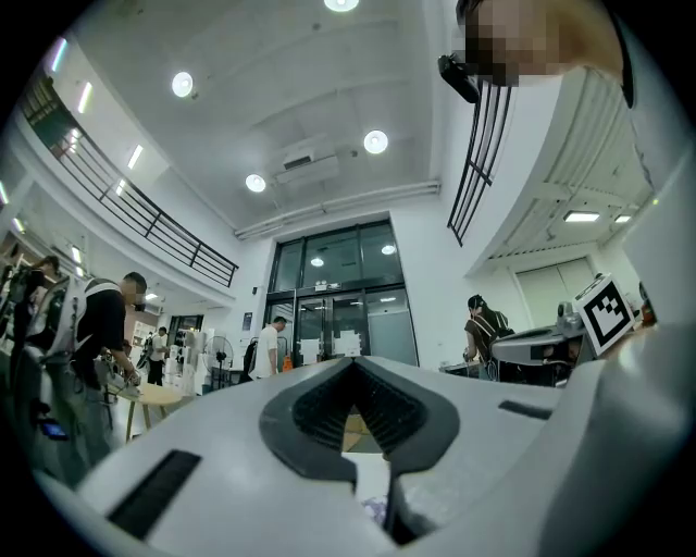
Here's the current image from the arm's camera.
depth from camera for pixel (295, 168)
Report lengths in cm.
about 328.1 cm
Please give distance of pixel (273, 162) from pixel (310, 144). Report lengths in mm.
about 955 mm
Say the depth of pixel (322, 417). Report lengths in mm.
about 74 mm
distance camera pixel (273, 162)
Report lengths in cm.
about 312.3 cm
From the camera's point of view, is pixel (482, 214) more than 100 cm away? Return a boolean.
true
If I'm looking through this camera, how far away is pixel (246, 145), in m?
about 2.610 m
